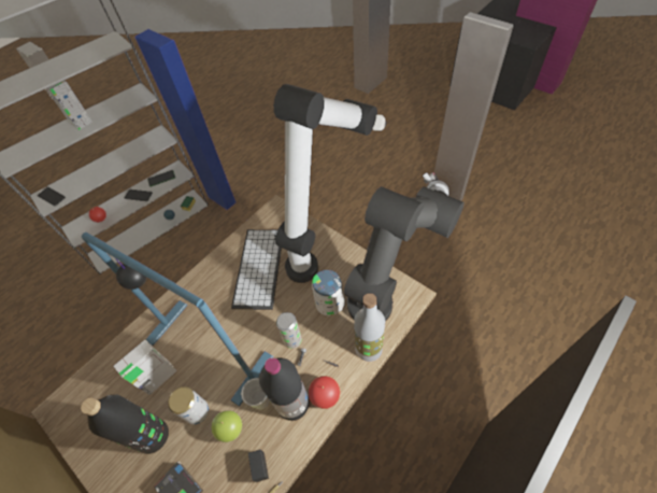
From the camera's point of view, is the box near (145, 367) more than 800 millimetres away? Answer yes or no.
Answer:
yes
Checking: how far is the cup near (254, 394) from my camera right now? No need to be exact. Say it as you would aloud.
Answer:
one thousand one hundred thirty millimetres
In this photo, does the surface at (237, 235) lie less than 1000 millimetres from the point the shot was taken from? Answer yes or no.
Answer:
no
